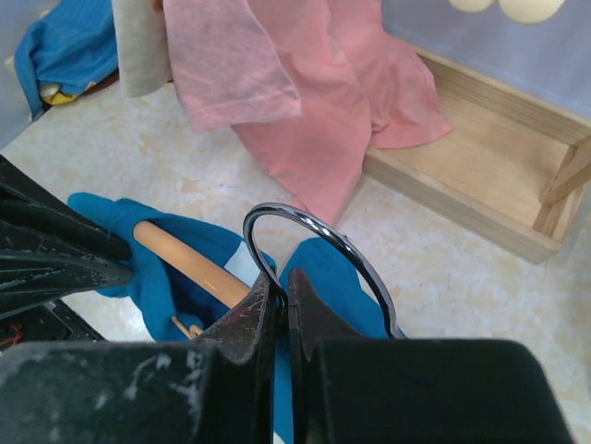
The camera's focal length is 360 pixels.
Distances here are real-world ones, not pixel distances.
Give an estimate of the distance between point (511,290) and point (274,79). 0.421 meters
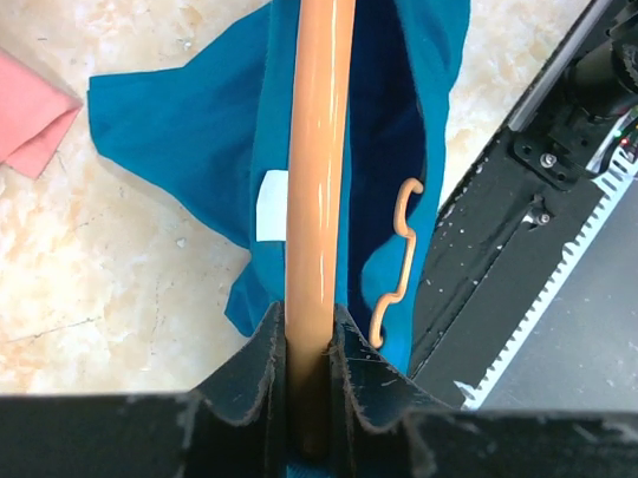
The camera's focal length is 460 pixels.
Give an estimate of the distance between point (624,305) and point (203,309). 0.391 meters
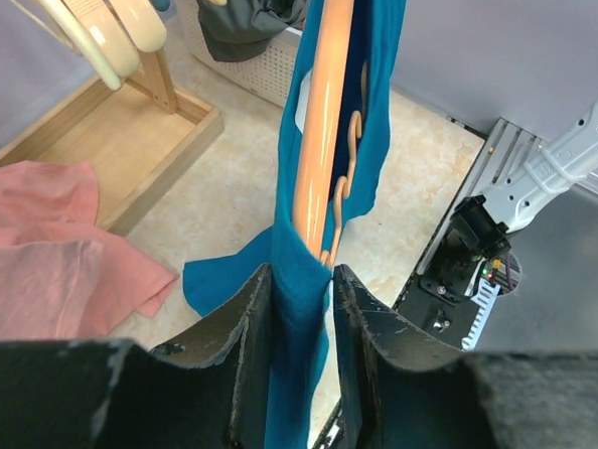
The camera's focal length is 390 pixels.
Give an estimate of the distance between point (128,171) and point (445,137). 0.593 meters
